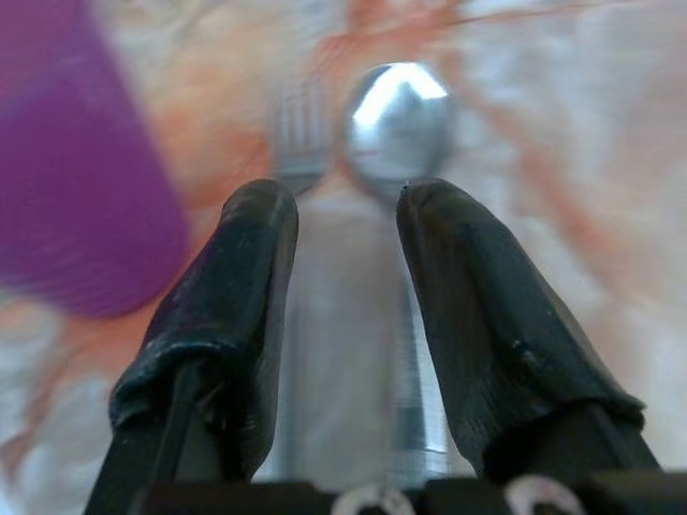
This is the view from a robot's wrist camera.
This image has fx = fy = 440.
What is the distance between the marbled tabletop at (558, 140) and the spoon at (397, 123), measured point to point? Roughly is fine. Say it as you would aloud.
Answer: Six centimetres
Tell me how far into the scene the spot at pixel (385, 49) sits, measured from the camera. Roughly is fine. Say it as you would aloud.
Answer: Twenty-one centimetres
Which of the spoon at (397, 123) or the blurred fork at (297, 140) is the shorter distance from the camera?
Answer: The spoon
